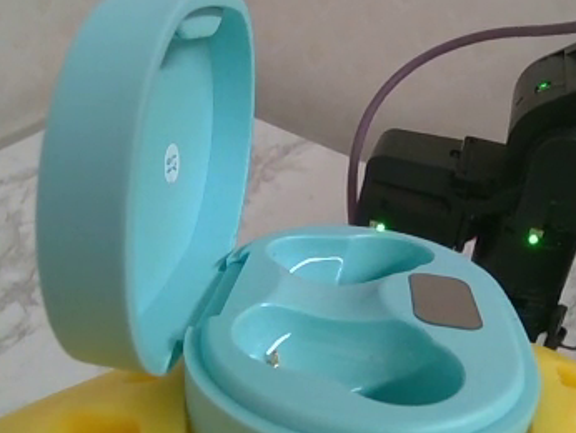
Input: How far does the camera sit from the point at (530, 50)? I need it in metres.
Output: Depth: 0.662 metres.
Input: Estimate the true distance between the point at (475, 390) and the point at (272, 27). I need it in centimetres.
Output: Best guess: 79.5 centimetres.
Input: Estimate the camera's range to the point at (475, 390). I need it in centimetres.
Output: The point at (475, 390) sits about 6.5 centimetres away.
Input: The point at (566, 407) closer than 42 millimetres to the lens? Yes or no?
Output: No
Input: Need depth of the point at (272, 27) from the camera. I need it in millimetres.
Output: Its depth is about 817 millimetres.
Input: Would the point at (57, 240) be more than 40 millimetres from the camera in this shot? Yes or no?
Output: Yes
